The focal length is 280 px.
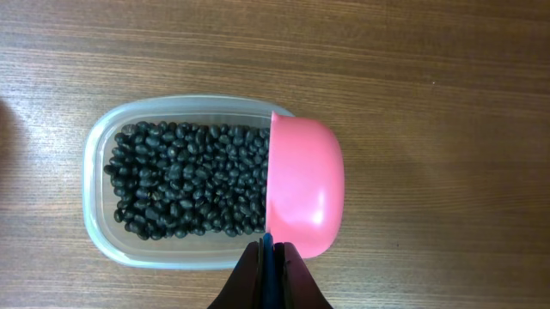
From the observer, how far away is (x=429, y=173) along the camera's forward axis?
0.29m

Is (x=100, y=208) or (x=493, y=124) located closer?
(x=100, y=208)

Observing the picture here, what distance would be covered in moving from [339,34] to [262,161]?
151mm

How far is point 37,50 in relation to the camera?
250 mm

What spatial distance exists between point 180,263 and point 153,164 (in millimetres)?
78

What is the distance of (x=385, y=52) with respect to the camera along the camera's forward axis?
0.28 metres

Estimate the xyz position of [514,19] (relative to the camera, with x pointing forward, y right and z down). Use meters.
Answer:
(0.292, 0.256, -0.142)

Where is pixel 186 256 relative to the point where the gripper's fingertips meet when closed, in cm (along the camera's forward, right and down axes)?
(10.4, -6.1, 3.9)

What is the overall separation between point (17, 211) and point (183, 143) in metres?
0.17

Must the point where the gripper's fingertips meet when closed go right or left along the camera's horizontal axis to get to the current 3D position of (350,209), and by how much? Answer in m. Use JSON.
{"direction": "right", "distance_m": 0.078}

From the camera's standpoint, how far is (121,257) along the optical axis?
189 millimetres

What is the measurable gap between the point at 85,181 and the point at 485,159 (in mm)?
367

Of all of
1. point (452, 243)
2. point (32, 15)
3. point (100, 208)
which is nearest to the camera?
point (100, 208)

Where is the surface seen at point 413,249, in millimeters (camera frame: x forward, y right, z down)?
(286, 146, 99)

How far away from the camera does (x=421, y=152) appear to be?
0.937 ft

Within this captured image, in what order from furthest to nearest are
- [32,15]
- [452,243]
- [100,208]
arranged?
[452,243] → [32,15] → [100,208]

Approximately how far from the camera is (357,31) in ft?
0.91

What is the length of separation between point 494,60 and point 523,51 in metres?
0.04

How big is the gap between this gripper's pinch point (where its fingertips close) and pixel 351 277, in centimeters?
22.1

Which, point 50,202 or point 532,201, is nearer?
point 50,202

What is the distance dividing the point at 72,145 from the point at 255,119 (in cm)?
17.3

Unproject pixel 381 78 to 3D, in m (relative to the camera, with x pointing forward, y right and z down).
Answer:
(0.281, 0.110, -0.076)

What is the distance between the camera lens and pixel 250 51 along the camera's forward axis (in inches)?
10.55

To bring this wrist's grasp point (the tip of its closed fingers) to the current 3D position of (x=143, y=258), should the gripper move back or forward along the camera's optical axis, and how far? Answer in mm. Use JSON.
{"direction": "forward", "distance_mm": 97}

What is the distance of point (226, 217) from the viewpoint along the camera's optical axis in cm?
23.2

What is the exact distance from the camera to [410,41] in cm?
28.3

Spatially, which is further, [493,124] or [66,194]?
[493,124]
